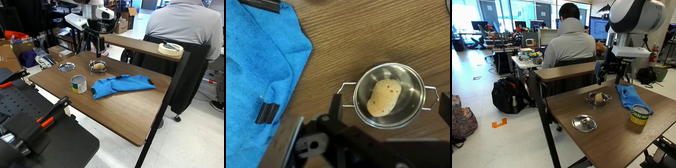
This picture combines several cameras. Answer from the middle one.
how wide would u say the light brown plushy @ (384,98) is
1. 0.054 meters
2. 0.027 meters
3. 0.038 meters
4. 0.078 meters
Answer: 3. 0.038 meters
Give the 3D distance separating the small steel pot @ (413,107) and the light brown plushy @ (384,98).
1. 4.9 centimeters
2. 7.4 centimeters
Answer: 1. 4.9 centimeters
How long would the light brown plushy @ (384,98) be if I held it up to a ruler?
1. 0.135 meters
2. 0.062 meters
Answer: 2. 0.062 meters
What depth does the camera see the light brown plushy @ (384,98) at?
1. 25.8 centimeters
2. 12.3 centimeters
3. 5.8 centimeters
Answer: 1. 25.8 centimeters
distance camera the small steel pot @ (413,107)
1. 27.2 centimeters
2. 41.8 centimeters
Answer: 1. 27.2 centimeters
